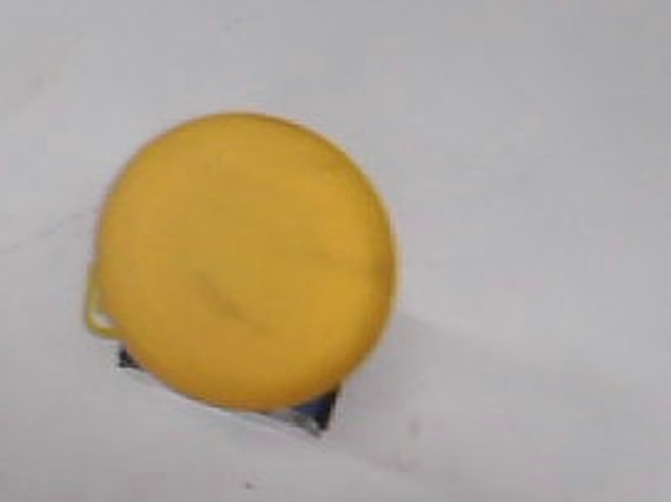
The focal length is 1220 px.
Would you mind estimating how wide the yellow button is?
[A] 38 mm
[B] 9 mm
[C] 76 mm
[D] 19 mm
Answer:
[A] 38 mm
Camera-to-yellow button range?
[A] 154 mm
[B] 330 mm
Answer:
[A] 154 mm
